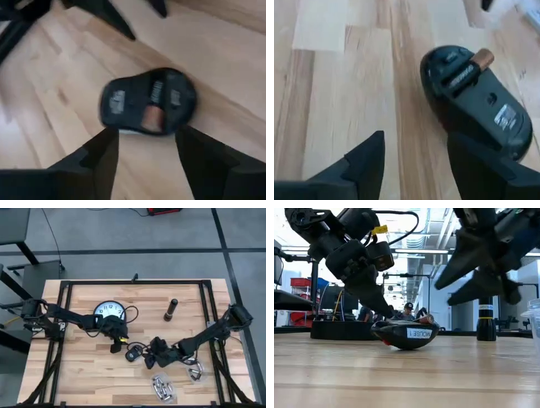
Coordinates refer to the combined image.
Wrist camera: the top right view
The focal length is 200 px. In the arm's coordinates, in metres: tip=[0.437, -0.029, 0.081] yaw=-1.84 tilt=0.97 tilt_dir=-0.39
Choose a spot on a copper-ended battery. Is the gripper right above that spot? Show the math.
Copper-ended battery: at (480, 58)
Spot straight below the gripper: (400, 173)
Offset right in the image ≈ 0.052 m
Offset up in the image ≈ 0.072 m
Image right, in the arm's axes = (cos(yaw), sin(yaw)) = (cos(-1.84), sin(-1.84)) = (-0.266, -0.964)
Image up, in the arm's axes = (-sin(yaw), cos(yaw)) = (0.964, -0.266)
Move = offset right × image right + offset up × image up = 0.052 × (-0.266, -0.964) + 0.072 × (0.964, -0.266) = (0.056, -0.069) m
New position = tip + move = (0.437, -0.029) + (0.056, -0.069) = (0.493, -0.098) m
Distance to move = √(0.056² + (-0.069)²) = 0.089 m
Lined up (within 0.02 m)? 0.089 ≥ 0.02, so no
